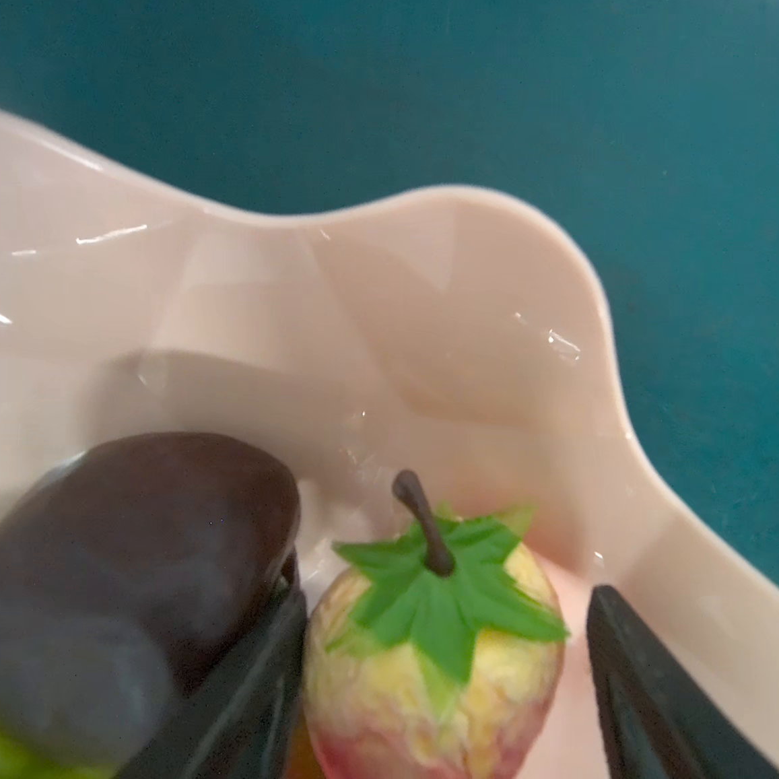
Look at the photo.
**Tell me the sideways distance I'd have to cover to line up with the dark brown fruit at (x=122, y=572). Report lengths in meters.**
0.057 m to the left

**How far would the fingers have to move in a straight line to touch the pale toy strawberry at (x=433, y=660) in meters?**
0.025 m

